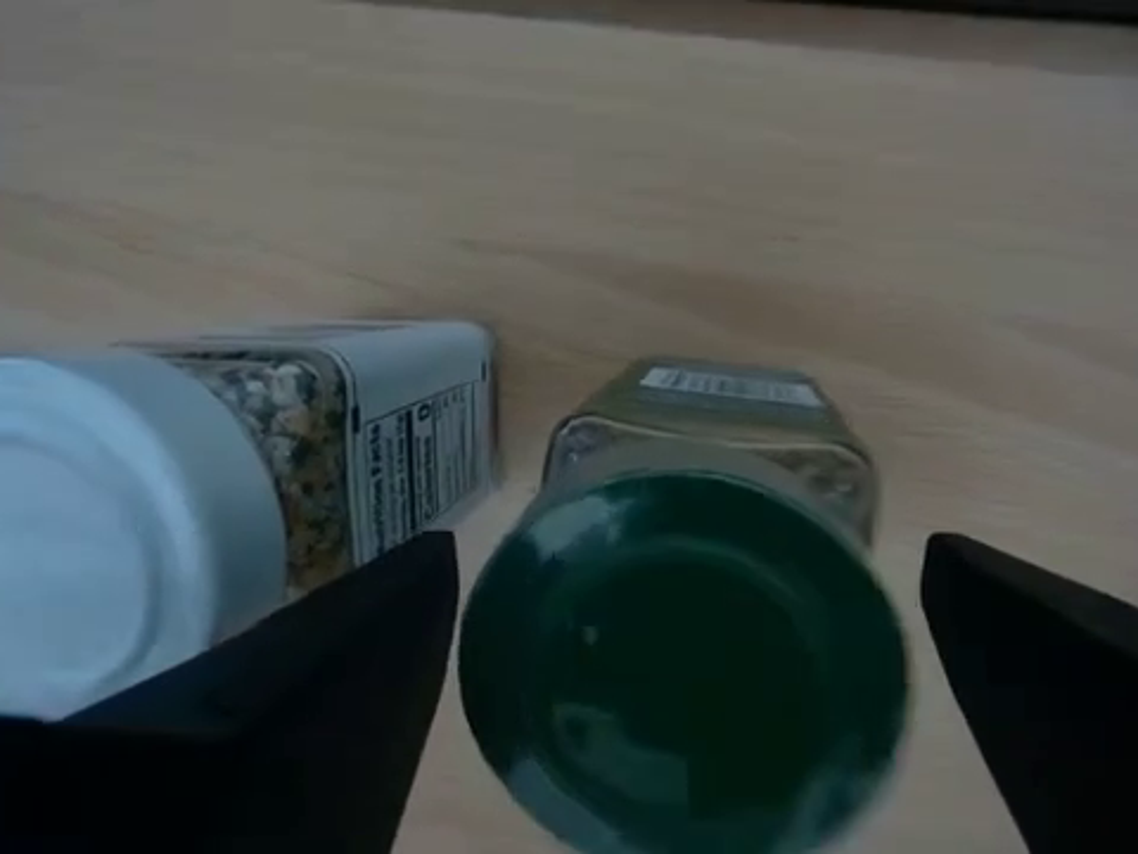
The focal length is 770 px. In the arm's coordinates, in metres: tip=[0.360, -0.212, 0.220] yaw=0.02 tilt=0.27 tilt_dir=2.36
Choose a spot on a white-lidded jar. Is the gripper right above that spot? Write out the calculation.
White-lidded jar: pixel (124, 489)
Going straight down, the gripper lands at: (692, 560)
Offset right in the image ≈ -0.063 m
Offset up in the image ≈ 0.015 m
Image right, in the arm's axes = (cos(yaw), sin(yaw)) = (cos(0.02), sin(0.02)) = (1.000, 0.020)
Image up, in the arm's axes = (-sin(yaw), cos(yaw)) = (-0.020, 1.000)
Move = offset right · image right + offset up · image up = -0.063 · (1.000, 0.020) + 0.015 · (-0.020, 1.000) = (-0.063, 0.014) m
Goal = tip + move = (0.360, -0.212) + (-0.063, 0.014) = (0.297, -0.198) m
Length of the move = √((-0.063)² + 0.014²) = 0.065 m
Lined up (within 0.02 m)? 0.065 ≥ 0.02, so no
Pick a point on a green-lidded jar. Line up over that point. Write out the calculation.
Green-lidded jar: pixel (683, 653)
Going straight down, the gripper lands at: (692, 560)
Offset right in the image ≈ 0.002 m
Offset up in the image ≈ 0.002 m
Image right, in the arm's axes = (cos(yaw), sin(yaw)) = (cos(0.02), sin(0.02)) = (1.000, 0.020)
Image up, in the arm's axes = (-sin(yaw), cos(yaw)) = (-0.020, 1.000)
Move = offset right · image right + offset up · image up = 0.002 · (1.000, 0.020) + 0.002 · (-0.020, 1.000) = (0.002, 0.002) m
Goal = tip + move = (0.360, -0.212) + (0.002, 0.002) = (0.362, -0.210) m
Length of the move = √(0.002² + 0.002²) = 0.003 m
Lined up to begin with (within 0.02 m)? 0.003 < 0.02, so yes
